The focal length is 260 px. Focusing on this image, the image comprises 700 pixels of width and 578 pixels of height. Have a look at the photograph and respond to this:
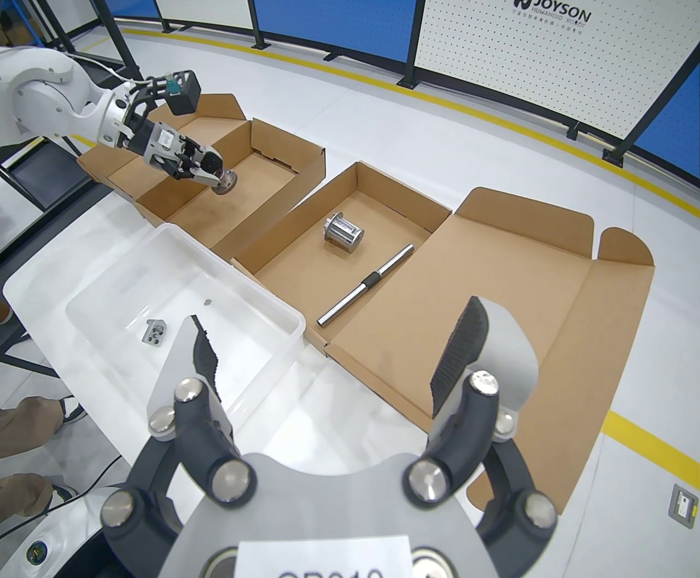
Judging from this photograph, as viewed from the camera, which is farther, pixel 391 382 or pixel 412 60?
pixel 412 60

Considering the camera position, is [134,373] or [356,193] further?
[356,193]

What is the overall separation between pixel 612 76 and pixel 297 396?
1.720 m

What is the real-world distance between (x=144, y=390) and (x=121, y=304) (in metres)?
0.157

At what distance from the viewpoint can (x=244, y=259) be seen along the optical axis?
1.477 feet

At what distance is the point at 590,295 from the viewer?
30.9cm

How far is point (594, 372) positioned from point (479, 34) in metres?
1.619

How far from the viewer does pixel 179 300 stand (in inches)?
17.45

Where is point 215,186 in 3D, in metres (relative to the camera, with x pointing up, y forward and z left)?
(0.188, 0.487, 0.247)

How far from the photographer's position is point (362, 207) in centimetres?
54.6

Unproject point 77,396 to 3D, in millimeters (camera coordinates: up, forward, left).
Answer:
(-165, 372, 408)

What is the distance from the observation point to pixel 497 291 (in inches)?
13.75

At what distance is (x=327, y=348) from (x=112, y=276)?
355mm

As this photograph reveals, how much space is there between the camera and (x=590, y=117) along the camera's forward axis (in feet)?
3.648

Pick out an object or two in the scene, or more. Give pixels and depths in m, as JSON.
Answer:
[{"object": "tray", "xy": [108, 296], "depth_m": 0.405}]

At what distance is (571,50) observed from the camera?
0.998 m

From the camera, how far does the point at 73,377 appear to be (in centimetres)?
38.4

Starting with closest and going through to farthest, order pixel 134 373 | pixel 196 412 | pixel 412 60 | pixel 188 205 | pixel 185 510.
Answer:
pixel 196 412 < pixel 185 510 < pixel 134 373 < pixel 188 205 < pixel 412 60
